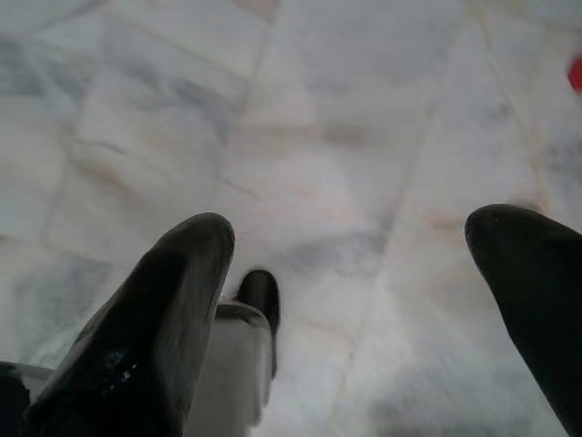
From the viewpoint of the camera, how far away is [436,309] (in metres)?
0.620

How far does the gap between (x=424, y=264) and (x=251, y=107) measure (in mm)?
405

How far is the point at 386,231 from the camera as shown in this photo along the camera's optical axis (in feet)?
2.072

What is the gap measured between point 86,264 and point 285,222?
1.171 feet

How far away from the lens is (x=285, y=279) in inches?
24.84

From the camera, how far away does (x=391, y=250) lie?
2.065 ft

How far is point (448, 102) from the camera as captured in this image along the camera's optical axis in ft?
2.111

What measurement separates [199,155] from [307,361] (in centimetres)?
40.2

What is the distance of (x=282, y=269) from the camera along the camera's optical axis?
63.2 centimetres

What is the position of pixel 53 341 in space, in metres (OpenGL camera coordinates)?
(-0.416, -0.218, -0.635)

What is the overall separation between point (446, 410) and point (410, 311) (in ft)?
0.560

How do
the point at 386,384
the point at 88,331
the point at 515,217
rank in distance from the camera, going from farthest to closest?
1. the point at 386,384
2. the point at 515,217
3. the point at 88,331

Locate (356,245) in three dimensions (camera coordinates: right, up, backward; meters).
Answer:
(0.109, -0.050, -0.631)

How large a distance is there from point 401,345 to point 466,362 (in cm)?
11.1

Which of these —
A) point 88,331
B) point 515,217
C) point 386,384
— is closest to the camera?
point 88,331

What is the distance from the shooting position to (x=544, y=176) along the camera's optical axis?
2.071ft

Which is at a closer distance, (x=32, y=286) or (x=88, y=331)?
(x=88, y=331)

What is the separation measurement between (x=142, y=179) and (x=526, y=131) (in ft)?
2.231

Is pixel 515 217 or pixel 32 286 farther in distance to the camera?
pixel 32 286

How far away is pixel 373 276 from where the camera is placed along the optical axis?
0.628 m

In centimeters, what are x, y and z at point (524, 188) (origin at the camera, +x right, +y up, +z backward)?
(40.1, 4.9, -63.1)

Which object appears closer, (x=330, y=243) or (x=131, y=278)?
(x=131, y=278)

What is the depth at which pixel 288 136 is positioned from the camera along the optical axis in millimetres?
644
